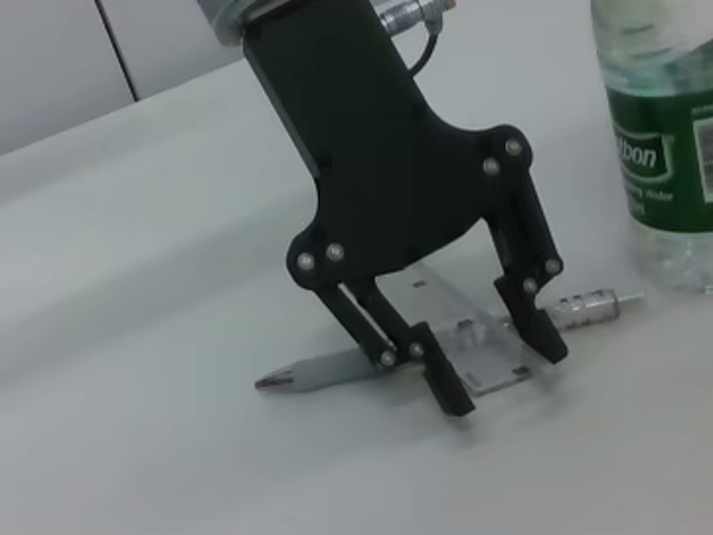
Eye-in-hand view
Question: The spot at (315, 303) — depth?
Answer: about 20.3 inches

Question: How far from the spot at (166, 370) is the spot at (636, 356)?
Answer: about 7.6 inches

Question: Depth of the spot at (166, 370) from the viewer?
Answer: about 19.6 inches

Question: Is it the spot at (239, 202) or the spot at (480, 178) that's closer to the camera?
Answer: the spot at (480, 178)

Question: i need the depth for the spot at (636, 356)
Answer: about 16.5 inches

